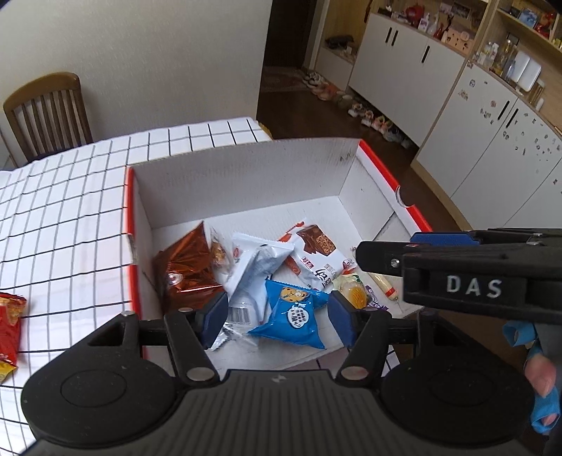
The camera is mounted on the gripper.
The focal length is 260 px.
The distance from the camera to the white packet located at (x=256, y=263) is 10.3 in.
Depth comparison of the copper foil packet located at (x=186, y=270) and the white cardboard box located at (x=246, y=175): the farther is the white cardboard box.
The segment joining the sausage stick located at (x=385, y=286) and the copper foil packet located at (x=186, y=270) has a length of 9.0 in.
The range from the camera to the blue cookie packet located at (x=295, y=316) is 8.7 in.
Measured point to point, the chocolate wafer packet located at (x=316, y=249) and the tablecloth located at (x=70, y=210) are 14.0 in apart.
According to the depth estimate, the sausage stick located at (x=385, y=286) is 11.8 in from the camera.
